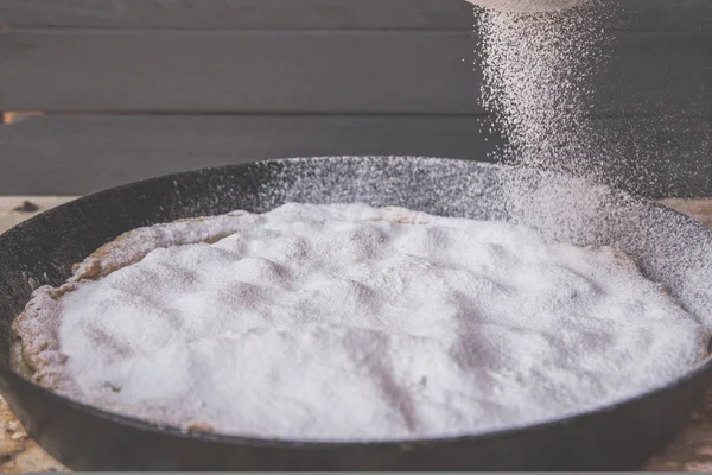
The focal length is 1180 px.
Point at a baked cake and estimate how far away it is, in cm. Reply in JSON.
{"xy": [354, 327], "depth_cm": 40.3}
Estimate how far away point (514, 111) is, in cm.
54.0
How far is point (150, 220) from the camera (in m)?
0.542
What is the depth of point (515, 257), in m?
0.490
